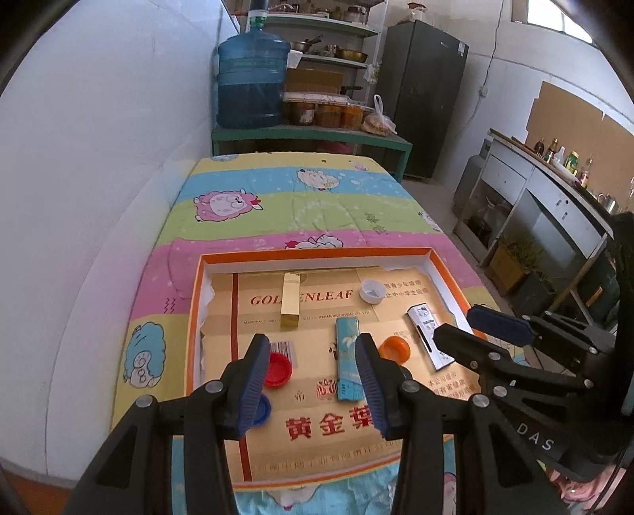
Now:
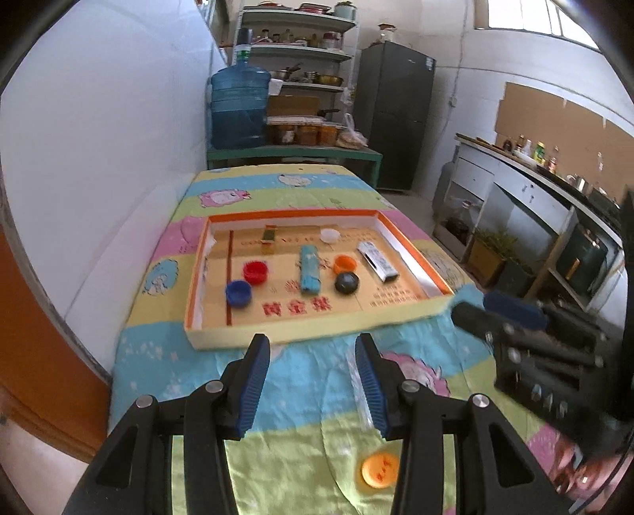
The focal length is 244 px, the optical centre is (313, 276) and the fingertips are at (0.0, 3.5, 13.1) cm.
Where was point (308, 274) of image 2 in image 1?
[349, 376]
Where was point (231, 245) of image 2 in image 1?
[236, 304]
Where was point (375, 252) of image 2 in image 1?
[430, 323]
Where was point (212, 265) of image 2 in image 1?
[211, 346]
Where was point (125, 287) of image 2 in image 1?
[102, 369]
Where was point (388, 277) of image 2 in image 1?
[443, 366]
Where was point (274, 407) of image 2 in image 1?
out of view
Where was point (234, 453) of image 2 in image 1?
out of view
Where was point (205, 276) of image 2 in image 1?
[202, 367]
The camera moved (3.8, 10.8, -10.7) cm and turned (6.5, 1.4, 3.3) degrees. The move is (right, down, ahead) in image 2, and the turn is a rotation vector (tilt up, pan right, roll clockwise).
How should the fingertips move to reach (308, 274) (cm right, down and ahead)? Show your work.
Match in image 1: (349, 376)
Lens distortion: small
With the camera's turn undone = (349, 376) rotated by (-6.5, -1.4, -3.3) degrees = (352, 407)
Parallax in y = 407 - 274 = 133 px
Pixels from centre = 407 - 276 = 131 px
Depth = (focal length * move down - pixels from centre * move ahead) / parallax = (244 * 10.8 - 131 * (-10.7)) / 133 = (2635.2 - (-1401.7)) / 133 = 4036.9 / 133 = 30.4 cm
Right of the camera = (x - centre x) * depth / focal length = (308 - 313) * 30.4 / 244 = -0.6 cm
Down from the camera = (y - centre y) * depth / focal length = (274 - 276) * 30.4 / 244 = -0.2 cm
From the fingertips = (right, down, depth) - fingertips = (-0.6, -0.2, 30.4) - (0.0, 3.5, 13.1) = (-0.6, -3.7, 17.3) cm
Would closing now pinch that exact spot? no
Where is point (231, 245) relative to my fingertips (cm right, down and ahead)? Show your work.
Match in image 1: (236, 304)
Lens distortion: small
With the camera's turn undone = (236, 304) rotated by (-6.5, -1.4, -3.3) degrees = (230, 338)
Parallax in y = 338 - 245 = 93 px
Pixels from centre = 338 - 276 = 62 px
Depth = (focal length * move down - pixels from centre * move ahead) / parallax = (244 * 10.8 - 62 * (-10.7)) / 93 = (2635.2 - (-663.4)) / 93 = 3298.6 / 93 = 35.5 cm
Right of the camera: about -12.5 cm
Down from the camera: about -4.8 cm
From the fingertips = (right, down, depth) - fingertips = (-12.5, -4.8, 35.5) - (0.0, 3.5, 13.1) = (-12.5, -8.3, 22.4) cm
Would closing now pinch that exact spot? no
